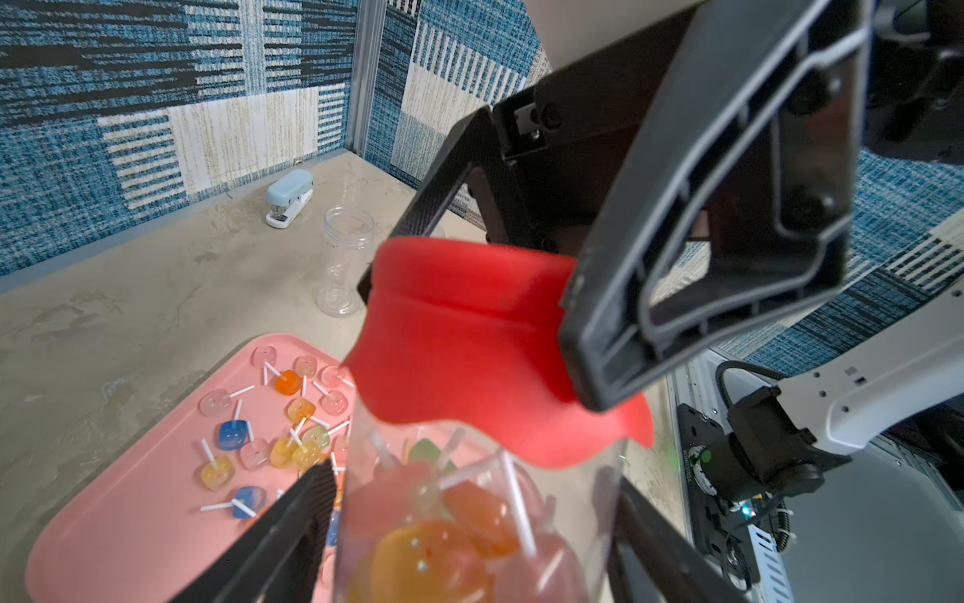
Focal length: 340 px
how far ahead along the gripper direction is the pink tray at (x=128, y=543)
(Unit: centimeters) 6.9 cm
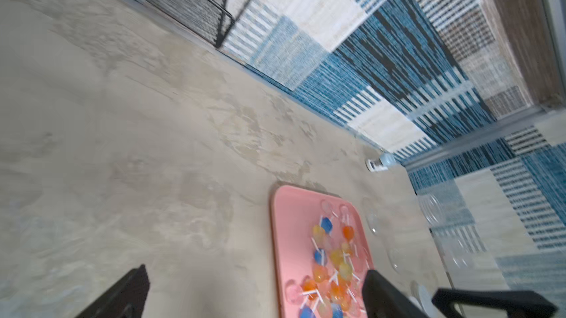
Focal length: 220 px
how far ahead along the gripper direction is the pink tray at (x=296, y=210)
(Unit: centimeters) 21.1 cm
